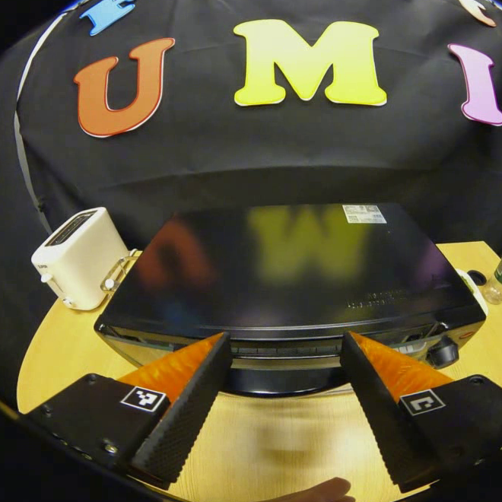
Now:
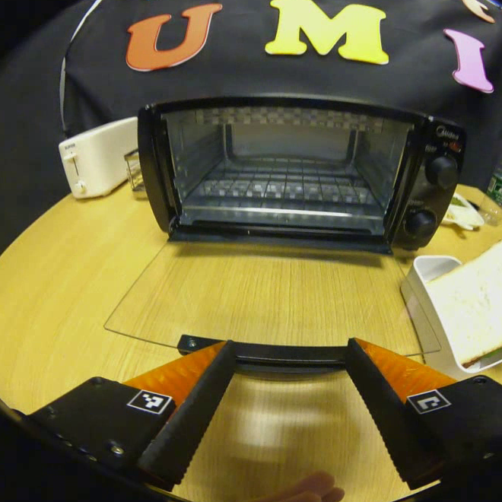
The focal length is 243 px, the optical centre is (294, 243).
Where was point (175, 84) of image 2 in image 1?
[139, 154]
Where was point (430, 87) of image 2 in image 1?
[438, 131]
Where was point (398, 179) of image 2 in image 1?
hidden
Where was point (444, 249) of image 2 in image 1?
hidden
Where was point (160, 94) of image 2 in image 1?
[125, 168]
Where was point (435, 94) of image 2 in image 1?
[444, 140]
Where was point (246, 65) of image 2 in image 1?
[215, 122]
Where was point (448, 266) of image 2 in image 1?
hidden
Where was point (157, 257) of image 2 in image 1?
hidden
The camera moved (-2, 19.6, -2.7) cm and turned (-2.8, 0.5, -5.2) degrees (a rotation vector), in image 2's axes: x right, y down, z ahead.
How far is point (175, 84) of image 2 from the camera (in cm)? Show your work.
Same point in image 1: (139, 154)
Lens distortion: too large to triangulate
Depth ≈ 45.9 cm
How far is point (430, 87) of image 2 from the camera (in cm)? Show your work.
Same point in image 1: (438, 131)
Lens distortion: too large to triangulate
Depth ≈ 45.7 cm
